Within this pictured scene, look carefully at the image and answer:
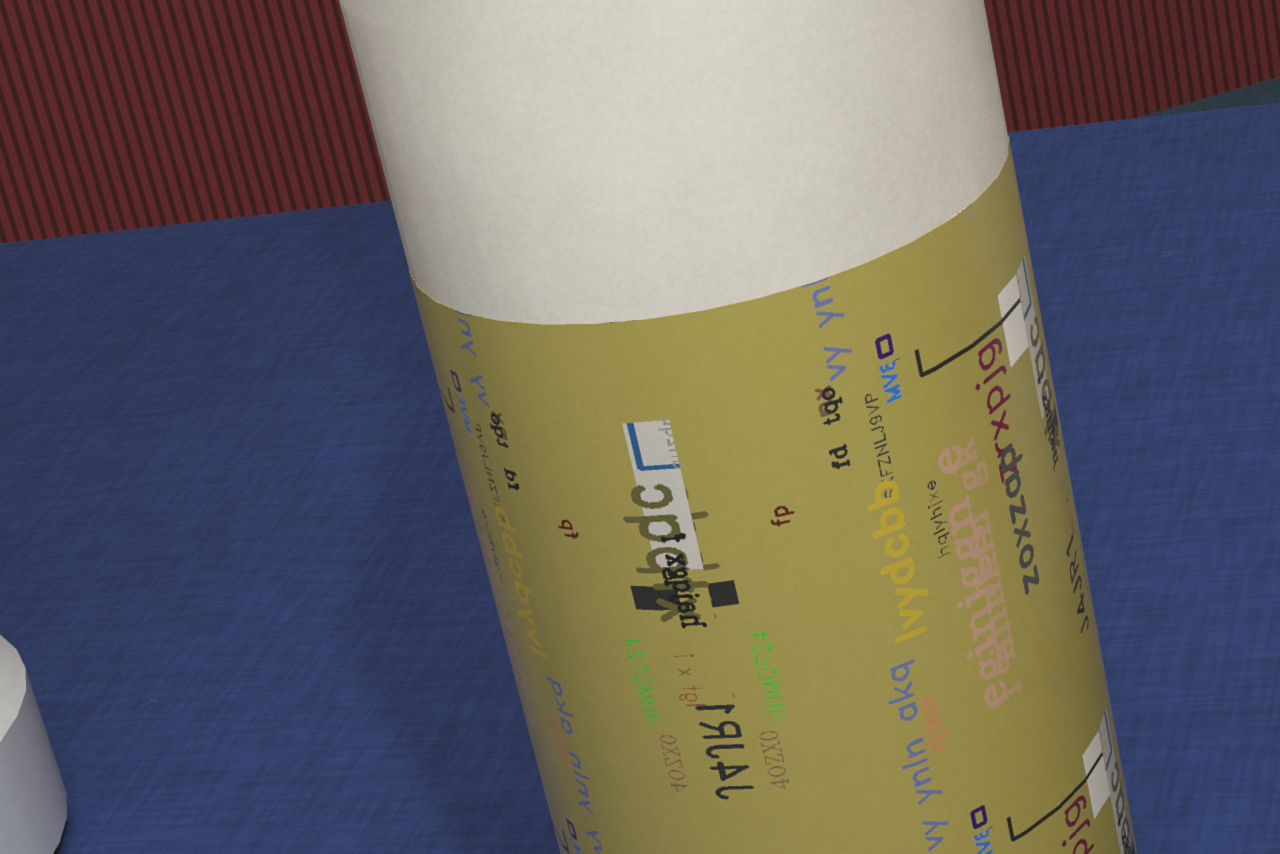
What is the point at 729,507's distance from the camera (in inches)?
15.23

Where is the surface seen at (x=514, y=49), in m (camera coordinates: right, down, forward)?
(-0.014, -0.042, 0.368)

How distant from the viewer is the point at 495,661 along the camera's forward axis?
0.643m

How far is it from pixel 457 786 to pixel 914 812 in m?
0.207

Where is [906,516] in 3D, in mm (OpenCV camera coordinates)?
(32, 11, 391)

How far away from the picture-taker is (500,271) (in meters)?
0.384

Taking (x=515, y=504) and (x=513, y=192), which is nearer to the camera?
(x=513, y=192)

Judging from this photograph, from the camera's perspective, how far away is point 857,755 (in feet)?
1.313

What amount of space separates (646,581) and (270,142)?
277.2 centimetres

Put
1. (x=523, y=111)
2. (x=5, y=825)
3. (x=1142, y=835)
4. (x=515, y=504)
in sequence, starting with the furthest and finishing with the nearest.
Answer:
1. (x=5, y=825)
2. (x=1142, y=835)
3. (x=515, y=504)
4. (x=523, y=111)

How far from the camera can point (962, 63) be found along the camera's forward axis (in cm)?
38.6

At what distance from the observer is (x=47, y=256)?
929 mm

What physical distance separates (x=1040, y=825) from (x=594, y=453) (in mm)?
78

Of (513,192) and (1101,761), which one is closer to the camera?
(513,192)

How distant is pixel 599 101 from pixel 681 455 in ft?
0.145

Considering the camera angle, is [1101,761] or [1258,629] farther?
[1258,629]

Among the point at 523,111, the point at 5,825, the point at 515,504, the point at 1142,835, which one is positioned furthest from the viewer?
the point at 5,825

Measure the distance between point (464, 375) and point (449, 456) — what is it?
341 millimetres

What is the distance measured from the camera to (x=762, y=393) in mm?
381

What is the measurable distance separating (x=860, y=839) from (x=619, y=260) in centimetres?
8.1

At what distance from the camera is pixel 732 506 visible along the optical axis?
1.269 ft

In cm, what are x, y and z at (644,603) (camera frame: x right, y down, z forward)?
(0.1, 2.1, 39.6)

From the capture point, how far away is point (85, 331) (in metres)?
0.866
